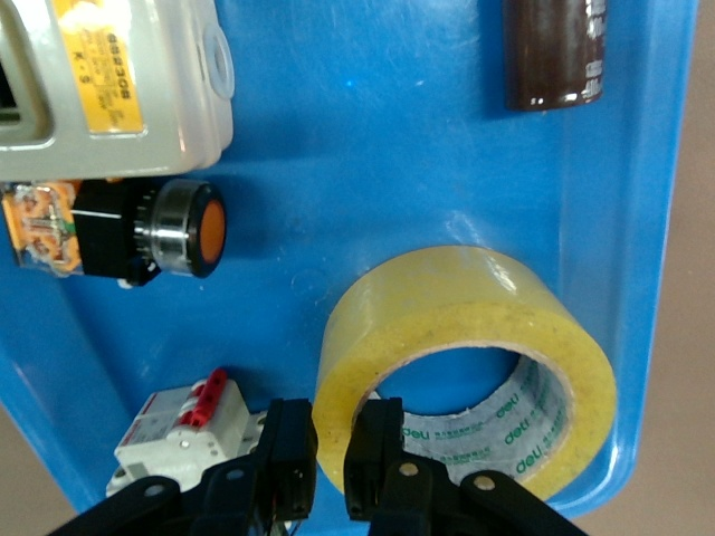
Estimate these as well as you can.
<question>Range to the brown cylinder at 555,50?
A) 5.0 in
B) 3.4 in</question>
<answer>A) 5.0 in</answer>
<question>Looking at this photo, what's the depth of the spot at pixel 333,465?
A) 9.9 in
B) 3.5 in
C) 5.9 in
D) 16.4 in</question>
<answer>C) 5.9 in</answer>
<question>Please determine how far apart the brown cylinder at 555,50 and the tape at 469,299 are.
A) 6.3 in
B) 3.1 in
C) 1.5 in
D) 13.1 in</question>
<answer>B) 3.1 in</answer>
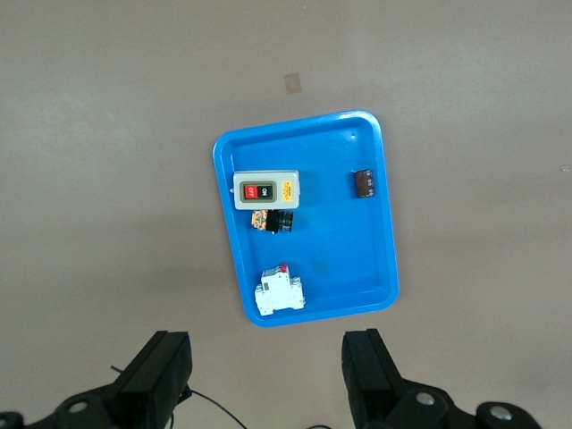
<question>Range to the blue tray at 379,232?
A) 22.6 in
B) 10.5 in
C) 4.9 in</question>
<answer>A) 22.6 in</answer>
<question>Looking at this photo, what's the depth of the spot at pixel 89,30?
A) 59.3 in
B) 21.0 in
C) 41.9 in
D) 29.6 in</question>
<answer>B) 21.0 in</answer>
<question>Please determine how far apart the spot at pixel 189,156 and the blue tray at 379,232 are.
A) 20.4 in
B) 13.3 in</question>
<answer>B) 13.3 in</answer>
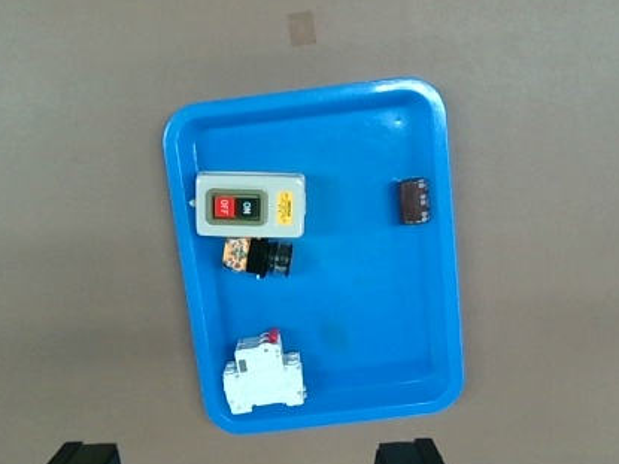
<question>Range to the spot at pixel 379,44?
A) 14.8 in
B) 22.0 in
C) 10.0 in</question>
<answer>B) 22.0 in</answer>
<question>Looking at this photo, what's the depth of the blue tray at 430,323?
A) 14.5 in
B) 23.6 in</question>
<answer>B) 23.6 in</answer>
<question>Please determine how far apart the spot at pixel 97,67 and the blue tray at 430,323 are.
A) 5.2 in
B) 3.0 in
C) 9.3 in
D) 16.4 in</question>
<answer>D) 16.4 in</answer>
